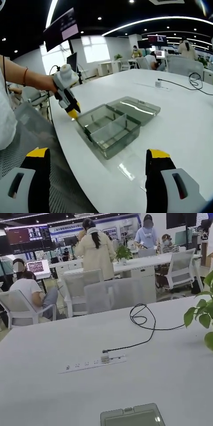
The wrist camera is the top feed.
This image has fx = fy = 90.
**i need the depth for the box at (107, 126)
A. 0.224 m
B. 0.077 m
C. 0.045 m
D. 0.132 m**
A

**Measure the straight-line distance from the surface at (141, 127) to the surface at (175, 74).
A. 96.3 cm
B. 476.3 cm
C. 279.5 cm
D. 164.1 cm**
A

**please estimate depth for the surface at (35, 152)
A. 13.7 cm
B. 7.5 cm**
B

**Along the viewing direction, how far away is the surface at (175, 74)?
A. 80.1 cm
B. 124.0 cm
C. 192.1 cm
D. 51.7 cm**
A

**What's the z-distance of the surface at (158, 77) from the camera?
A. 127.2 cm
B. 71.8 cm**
B

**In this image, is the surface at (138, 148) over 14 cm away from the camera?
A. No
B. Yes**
B

